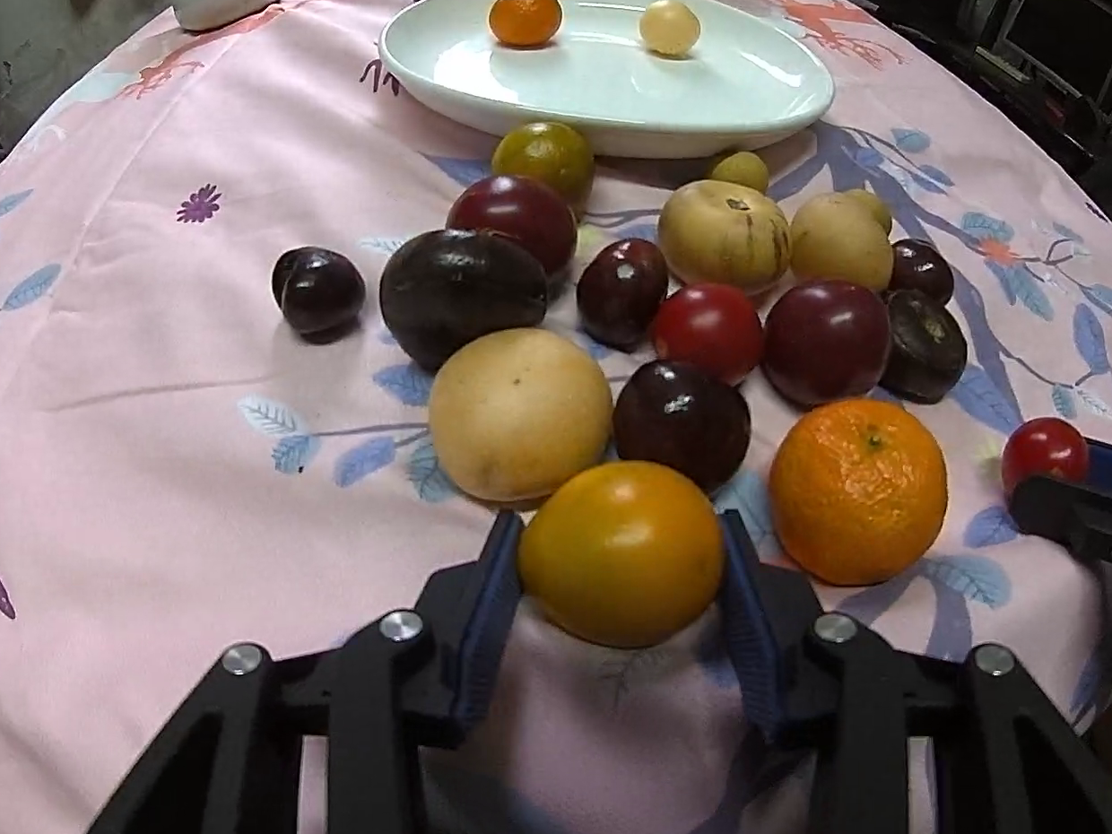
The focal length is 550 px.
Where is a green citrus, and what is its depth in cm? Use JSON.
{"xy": [542, 156], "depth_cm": 17.7}
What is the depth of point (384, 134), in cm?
22.7
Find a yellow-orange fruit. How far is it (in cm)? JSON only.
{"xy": [621, 553], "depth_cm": 9.5}
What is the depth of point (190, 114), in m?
0.24
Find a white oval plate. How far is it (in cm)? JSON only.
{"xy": [608, 73], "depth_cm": 28.3}
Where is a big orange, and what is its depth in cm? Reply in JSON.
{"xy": [859, 490], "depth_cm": 11.0}
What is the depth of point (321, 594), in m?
0.11
